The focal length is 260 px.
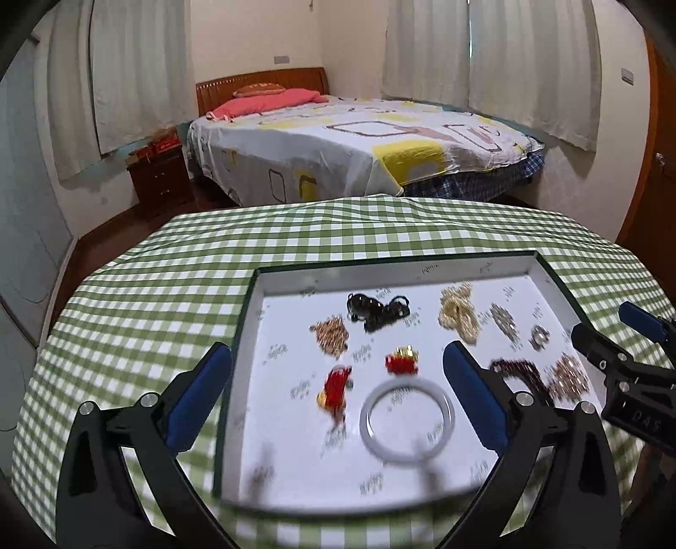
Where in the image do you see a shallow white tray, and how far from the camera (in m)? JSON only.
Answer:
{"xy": [380, 277], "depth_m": 0.262}

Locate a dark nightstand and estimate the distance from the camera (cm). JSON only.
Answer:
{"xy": [159, 178], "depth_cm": 150.6}

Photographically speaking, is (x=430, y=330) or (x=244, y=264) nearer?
(x=430, y=330)

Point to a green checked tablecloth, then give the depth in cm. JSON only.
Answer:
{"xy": [169, 275], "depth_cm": 30.5}

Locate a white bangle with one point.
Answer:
(407, 422)

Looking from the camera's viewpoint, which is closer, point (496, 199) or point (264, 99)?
point (496, 199)

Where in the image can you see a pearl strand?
(459, 315)

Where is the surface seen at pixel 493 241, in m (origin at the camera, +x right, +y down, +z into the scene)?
(0.215, -0.043, 0.316)

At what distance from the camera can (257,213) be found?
46.7 cm

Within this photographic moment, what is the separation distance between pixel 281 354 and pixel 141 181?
1.99 m

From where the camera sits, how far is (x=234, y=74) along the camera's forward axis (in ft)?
5.65

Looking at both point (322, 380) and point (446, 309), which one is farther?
point (446, 309)

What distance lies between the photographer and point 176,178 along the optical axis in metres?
1.61

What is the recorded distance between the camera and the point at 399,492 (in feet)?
0.40

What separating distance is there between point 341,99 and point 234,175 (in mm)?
1614

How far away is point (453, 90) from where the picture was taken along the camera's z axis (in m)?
1.30

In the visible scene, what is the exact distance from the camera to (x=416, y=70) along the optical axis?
4.661 ft

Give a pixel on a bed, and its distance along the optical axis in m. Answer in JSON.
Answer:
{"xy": [359, 144], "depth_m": 0.493}

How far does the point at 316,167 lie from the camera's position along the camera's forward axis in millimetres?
588

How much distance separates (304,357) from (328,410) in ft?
0.17

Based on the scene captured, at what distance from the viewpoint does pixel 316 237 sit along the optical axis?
0.34m

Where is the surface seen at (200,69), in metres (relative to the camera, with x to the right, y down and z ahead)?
(-1.194, -1.750, 1.492)

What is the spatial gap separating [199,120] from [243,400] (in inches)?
87.96
